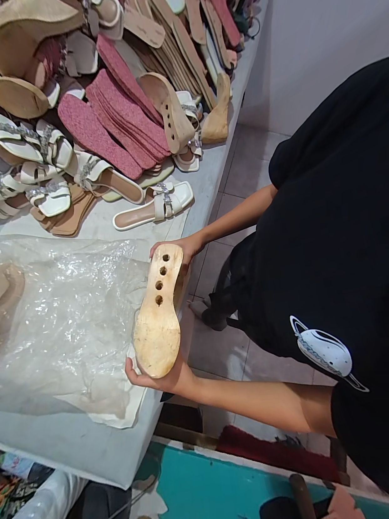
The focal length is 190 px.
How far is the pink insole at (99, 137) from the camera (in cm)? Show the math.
Endpoints: (65, 94), (135, 180)
Actual size ≈ 30.6 cm
Apparent size = √((135 − 65)² + (180 − 94)²) = 111 px
Distance = focal length × actual size ÷ apparent size = 190 × 30.6 ÷ 111 = 52.4 cm
